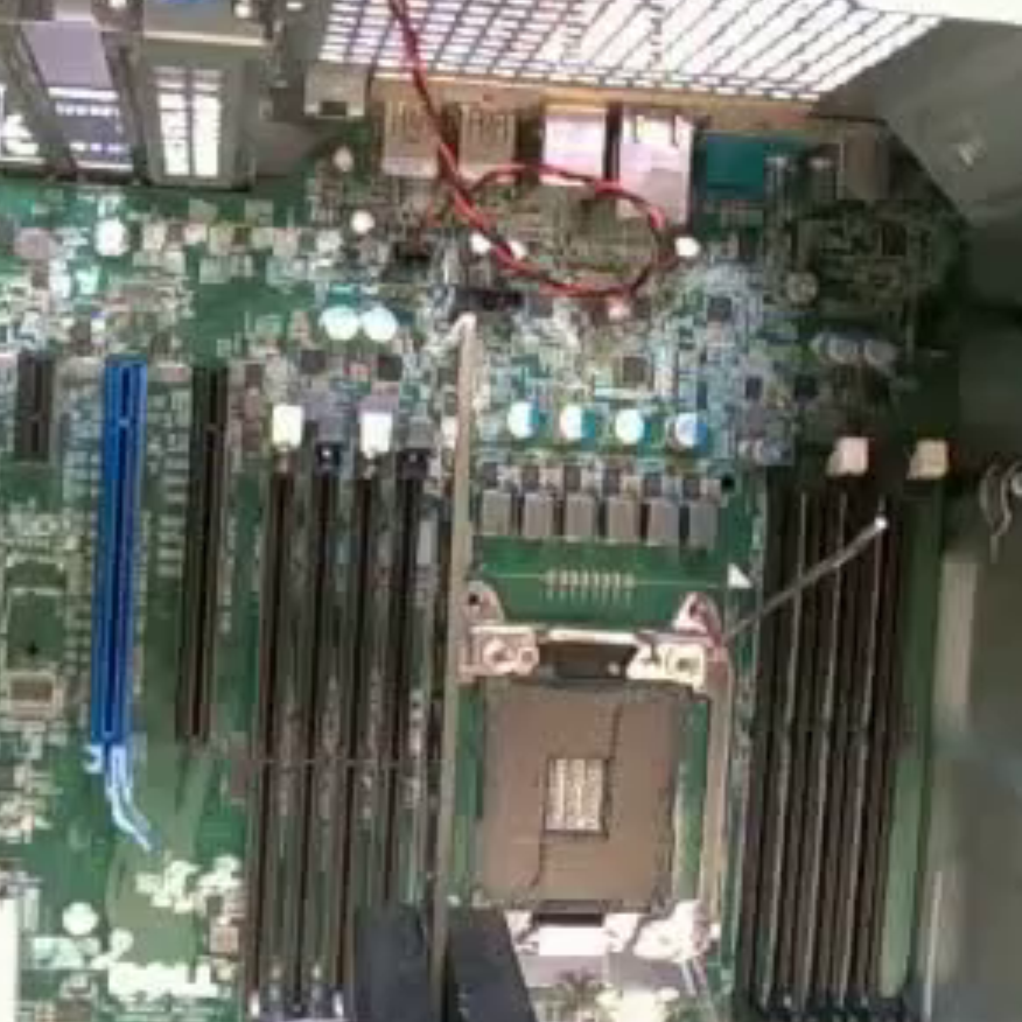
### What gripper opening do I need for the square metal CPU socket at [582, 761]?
roughly 4.8 centimetres

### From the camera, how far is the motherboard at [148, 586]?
Roughly 33.2 centimetres.

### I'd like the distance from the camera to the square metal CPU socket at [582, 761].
34.3 centimetres.

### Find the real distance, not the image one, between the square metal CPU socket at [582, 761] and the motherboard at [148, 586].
11.6 centimetres or so.

